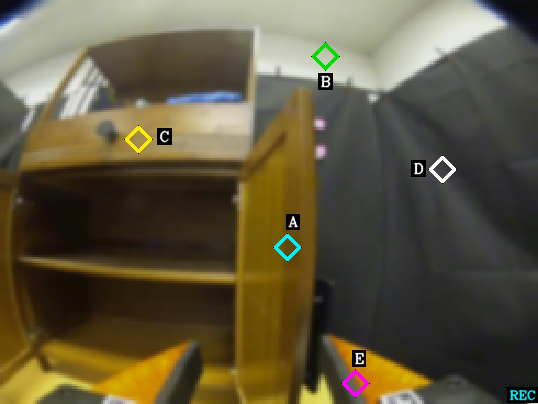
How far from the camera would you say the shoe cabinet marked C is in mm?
about 427 mm
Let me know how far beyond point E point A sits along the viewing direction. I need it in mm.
about 120 mm
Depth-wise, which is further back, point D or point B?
point B
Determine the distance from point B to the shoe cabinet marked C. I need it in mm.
about 1977 mm
